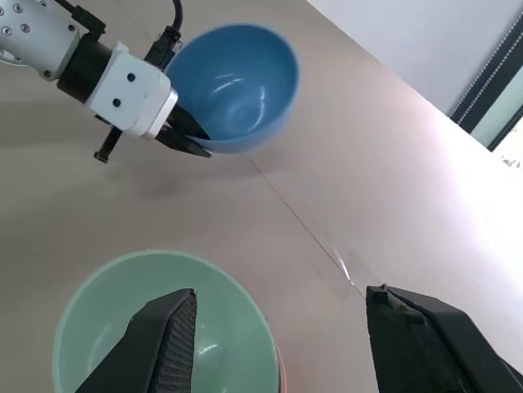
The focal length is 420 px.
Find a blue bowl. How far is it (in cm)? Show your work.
Position in the image: (234, 77)
Opposite edges: (216, 29), (263, 143)
Size in the image = √((263 − 216)² + (143 − 29)²) = 123 px
Real size ≈ 11.5 cm
Depth = focal length × real size / size in the image = 420 × 11.5 / 123 = 39.3 cm
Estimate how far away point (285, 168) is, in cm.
46.3
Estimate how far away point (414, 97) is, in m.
0.64
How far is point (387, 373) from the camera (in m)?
0.09
